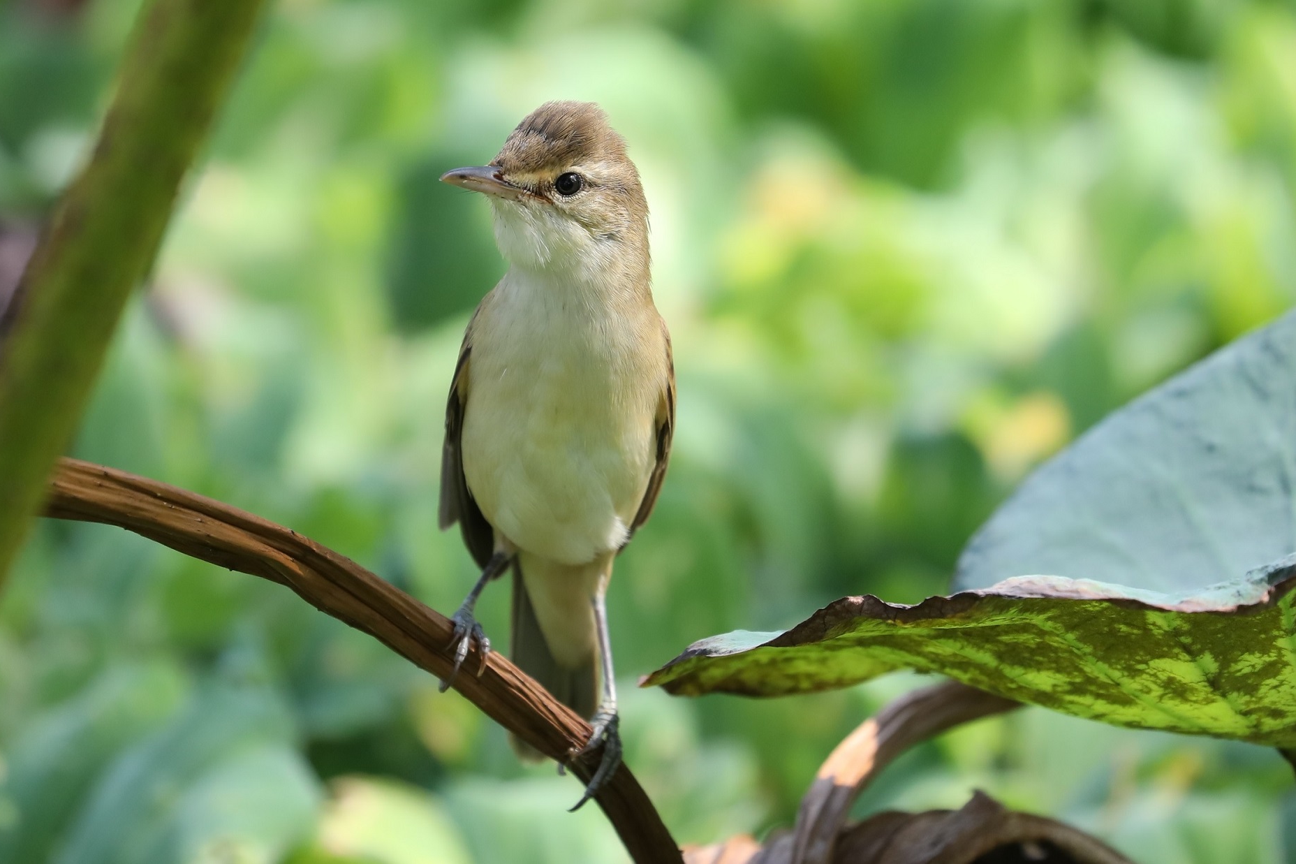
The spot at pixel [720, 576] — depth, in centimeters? 71.0 centimeters.
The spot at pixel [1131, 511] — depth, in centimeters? 50.3 centimeters.
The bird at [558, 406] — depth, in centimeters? 54.5 centimeters.
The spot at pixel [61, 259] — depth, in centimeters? 35.0 centimeters.
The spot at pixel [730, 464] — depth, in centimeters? 77.5 centimeters.
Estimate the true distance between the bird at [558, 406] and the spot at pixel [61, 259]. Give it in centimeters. 21.0 centimeters.
